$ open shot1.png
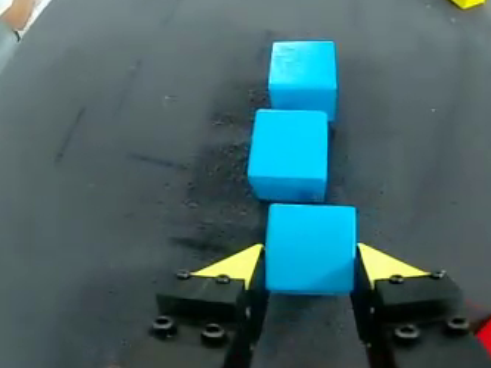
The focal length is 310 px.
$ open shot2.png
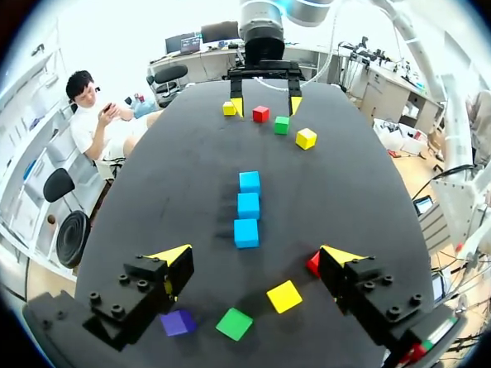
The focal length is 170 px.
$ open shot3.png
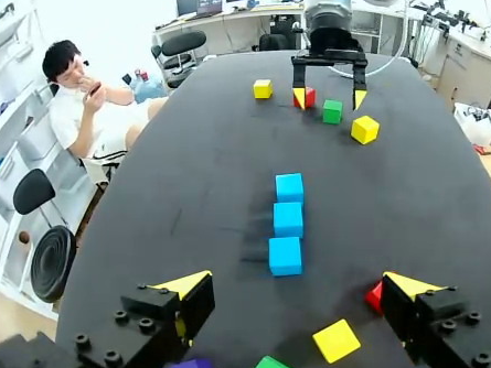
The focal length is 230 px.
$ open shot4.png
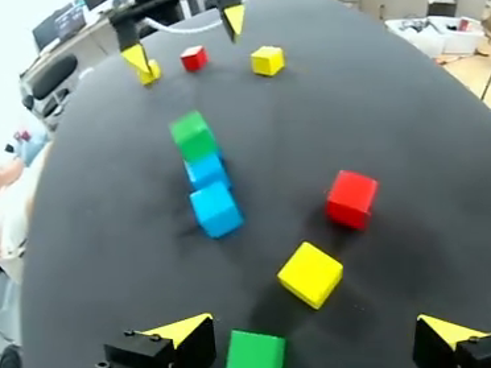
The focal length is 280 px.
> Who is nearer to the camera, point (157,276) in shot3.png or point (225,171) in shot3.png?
point (157,276) in shot3.png
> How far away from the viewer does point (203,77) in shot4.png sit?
41.5 cm
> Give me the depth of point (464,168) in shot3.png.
25.3 cm
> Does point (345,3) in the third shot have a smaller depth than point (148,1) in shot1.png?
no
